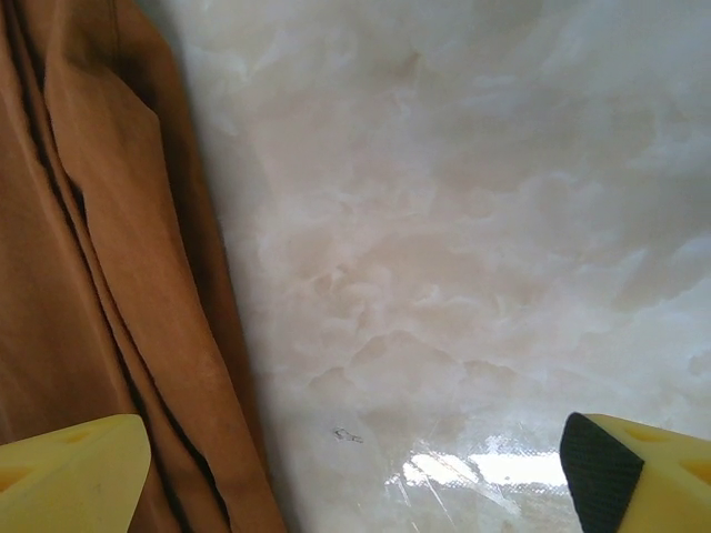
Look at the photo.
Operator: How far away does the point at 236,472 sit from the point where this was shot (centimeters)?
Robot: About 18.6 cm.
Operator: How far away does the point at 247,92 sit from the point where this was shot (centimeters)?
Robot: About 19.1 cm.
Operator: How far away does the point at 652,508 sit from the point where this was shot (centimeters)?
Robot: About 6.7 cm.
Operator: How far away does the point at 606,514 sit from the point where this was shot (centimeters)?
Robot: About 7.9 cm.
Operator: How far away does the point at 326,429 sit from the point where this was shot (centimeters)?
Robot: About 19.6 cm.
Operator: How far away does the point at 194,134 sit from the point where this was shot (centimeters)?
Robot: About 20.4 cm.
